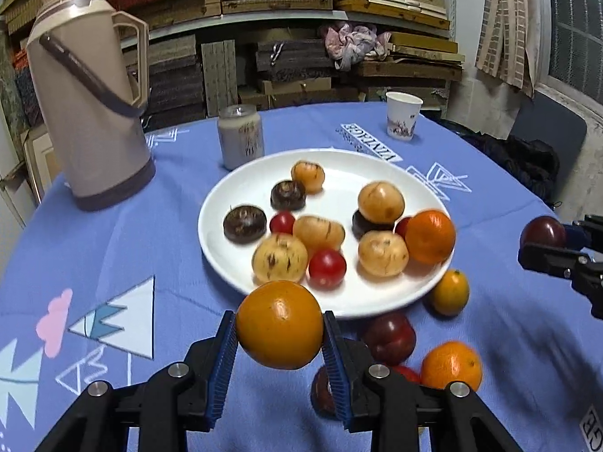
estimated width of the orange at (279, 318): 3.5 centimetres
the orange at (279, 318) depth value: 10.3 centimetres
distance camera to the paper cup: 41.9 centimetres
